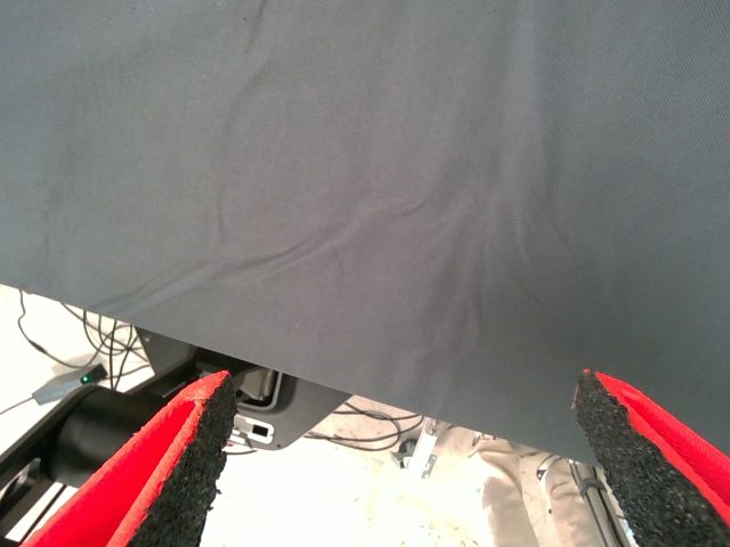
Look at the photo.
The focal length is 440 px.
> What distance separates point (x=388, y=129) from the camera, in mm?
It's about 239 mm away.
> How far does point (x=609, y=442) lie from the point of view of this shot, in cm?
It's roughly 8.4 cm from the lens.
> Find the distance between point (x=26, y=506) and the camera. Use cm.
Around 51.7 cm.
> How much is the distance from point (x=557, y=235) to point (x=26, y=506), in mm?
approx 649 mm
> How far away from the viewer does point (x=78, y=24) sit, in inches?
The depth is 9.5 in.
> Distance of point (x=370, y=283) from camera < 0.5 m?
Yes.
